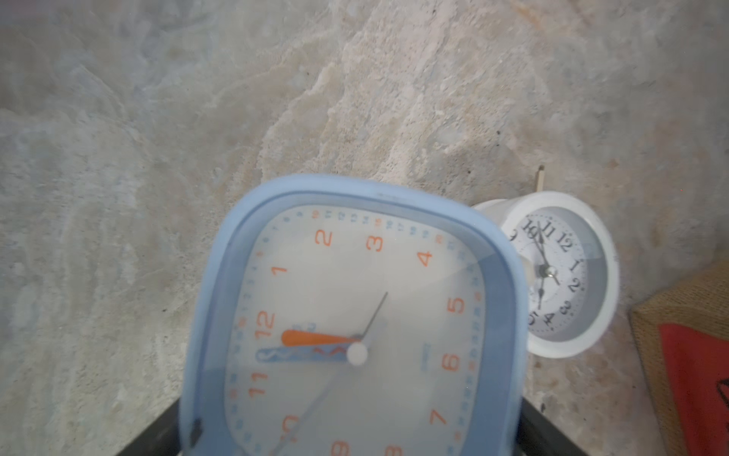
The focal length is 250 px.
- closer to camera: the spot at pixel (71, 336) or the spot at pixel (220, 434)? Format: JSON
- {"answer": "spot at pixel (220, 434)"}
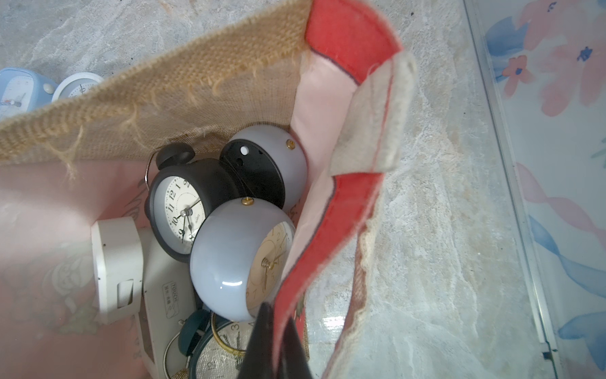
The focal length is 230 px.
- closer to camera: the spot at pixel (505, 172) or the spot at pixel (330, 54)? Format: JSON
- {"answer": "spot at pixel (330, 54)"}
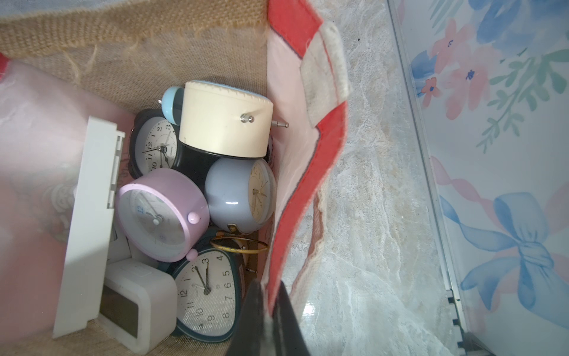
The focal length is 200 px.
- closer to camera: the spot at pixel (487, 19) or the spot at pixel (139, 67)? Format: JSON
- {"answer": "spot at pixel (139, 67)"}
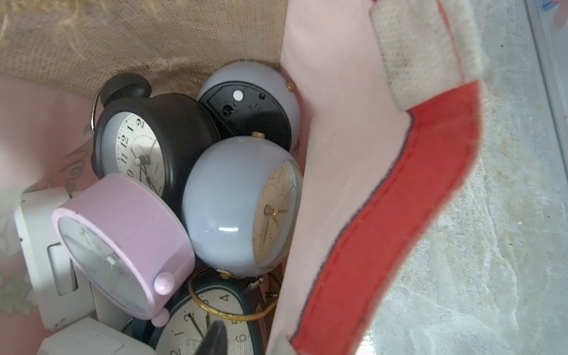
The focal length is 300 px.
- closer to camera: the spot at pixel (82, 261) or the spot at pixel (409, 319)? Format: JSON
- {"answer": "spot at pixel (82, 261)"}
